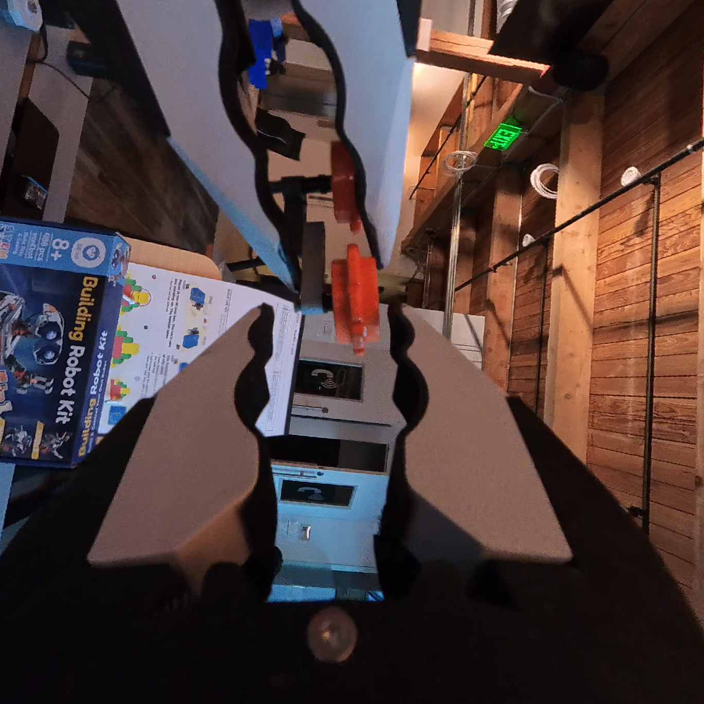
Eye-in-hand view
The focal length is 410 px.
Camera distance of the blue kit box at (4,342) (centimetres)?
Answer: 52.7 cm
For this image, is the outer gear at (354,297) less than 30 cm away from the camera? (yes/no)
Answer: yes
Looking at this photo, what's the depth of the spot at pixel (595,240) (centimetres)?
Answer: 338.1 cm
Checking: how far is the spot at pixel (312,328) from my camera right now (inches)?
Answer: 192.3 in
